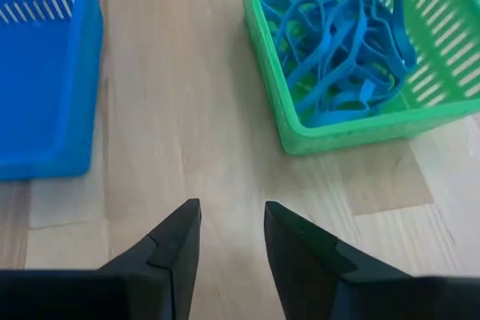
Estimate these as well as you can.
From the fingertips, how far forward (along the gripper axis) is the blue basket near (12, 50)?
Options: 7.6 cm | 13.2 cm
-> 13.2 cm
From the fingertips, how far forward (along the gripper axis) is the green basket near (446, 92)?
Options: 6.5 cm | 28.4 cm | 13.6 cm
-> 6.5 cm
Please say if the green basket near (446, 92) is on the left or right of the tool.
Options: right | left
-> right
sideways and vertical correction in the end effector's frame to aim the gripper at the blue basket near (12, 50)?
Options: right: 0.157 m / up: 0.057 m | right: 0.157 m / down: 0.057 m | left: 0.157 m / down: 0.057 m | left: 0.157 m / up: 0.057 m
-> left: 0.157 m / up: 0.057 m
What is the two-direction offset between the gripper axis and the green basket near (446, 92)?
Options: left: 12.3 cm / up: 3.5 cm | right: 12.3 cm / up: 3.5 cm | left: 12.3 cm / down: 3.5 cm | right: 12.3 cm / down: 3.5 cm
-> right: 12.3 cm / up: 3.5 cm
